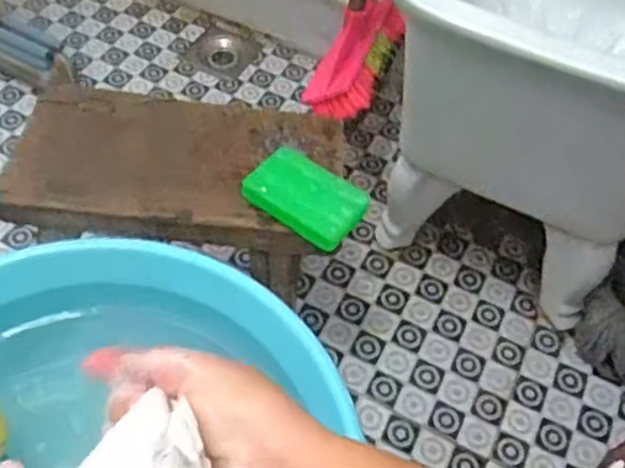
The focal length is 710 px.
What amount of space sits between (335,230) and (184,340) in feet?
0.562

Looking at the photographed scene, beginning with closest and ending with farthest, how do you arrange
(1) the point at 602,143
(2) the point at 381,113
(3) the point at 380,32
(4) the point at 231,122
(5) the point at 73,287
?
1. (5) the point at 73,287
2. (1) the point at 602,143
3. (4) the point at 231,122
4. (3) the point at 380,32
5. (2) the point at 381,113

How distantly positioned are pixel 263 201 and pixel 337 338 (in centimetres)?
26.9

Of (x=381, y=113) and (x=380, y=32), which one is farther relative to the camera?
(x=381, y=113)

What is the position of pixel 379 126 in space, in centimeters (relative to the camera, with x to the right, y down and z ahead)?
(9.7, -15.7, 101.9)

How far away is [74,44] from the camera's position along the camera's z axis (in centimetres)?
111.6

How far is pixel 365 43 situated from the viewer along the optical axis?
0.889m

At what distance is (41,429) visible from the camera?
0.509 metres

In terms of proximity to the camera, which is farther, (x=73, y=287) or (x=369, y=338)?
(x=369, y=338)

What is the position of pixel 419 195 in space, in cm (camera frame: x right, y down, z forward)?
(12.7, -4.6, 83.2)

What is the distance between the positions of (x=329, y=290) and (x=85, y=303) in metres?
0.417

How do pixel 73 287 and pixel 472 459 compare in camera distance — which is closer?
pixel 73 287

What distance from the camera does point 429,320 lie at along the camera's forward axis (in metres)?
0.862

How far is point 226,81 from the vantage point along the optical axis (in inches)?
43.13

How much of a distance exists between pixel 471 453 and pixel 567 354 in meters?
0.179

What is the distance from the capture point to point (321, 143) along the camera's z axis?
28.05 inches

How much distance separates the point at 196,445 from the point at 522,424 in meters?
0.612

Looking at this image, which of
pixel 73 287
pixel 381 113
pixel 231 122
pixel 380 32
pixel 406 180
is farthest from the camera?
pixel 381 113

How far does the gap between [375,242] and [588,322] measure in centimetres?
27.3

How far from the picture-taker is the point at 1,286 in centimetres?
47.8

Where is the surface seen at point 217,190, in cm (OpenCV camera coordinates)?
(-8.8, -4.1, 65.0)

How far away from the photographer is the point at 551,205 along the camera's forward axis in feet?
2.371

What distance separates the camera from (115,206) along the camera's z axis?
633mm
